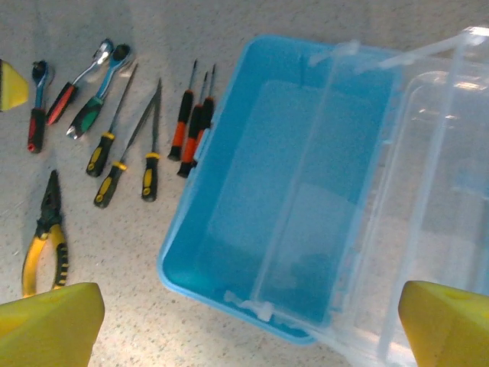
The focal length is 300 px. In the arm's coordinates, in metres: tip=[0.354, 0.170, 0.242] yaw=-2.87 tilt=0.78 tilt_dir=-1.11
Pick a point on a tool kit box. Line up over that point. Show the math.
Tool kit box: at (260, 192)
Spot straight below the gripper: (288, 285)
Gap right in the image ≈ -0.027 m
Gap up in the image ≈ 0.099 m
Image right, in the arm's axes = (cos(yaw), sin(yaw)) = (cos(-2.87), sin(-2.87)) = (-0.963, -0.268)
Image up, in the arm's axes = (-sin(yaw), cos(yaw)) = (0.268, -0.963)
Move = gap right · image right + gap up · image up = -0.027 · (-0.963, -0.268) + 0.099 · (0.268, -0.963) = (0.053, -0.088) m
New position = tip + move = (0.354, 0.170) + (0.053, -0.088) = (0.407, 0.082) m
Distance to move = √(0.053² + (-0.088)²) = 0.103 m
Lined up already (within 0.02 m)? 0.103 ≥ 0.02, so no
